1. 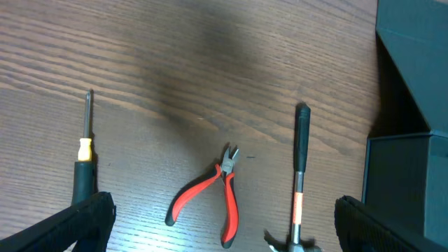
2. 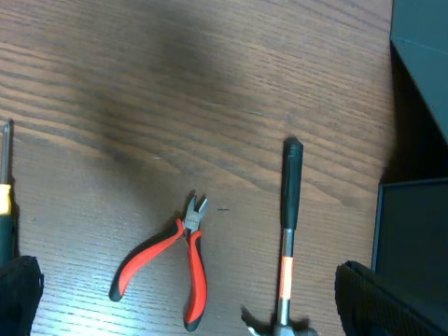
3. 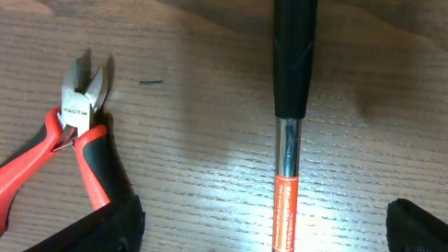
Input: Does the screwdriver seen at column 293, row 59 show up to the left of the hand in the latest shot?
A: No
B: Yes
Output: A
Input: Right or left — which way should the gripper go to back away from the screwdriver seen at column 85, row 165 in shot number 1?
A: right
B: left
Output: A
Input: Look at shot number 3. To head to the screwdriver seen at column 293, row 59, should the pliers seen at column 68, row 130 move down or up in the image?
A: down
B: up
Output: B
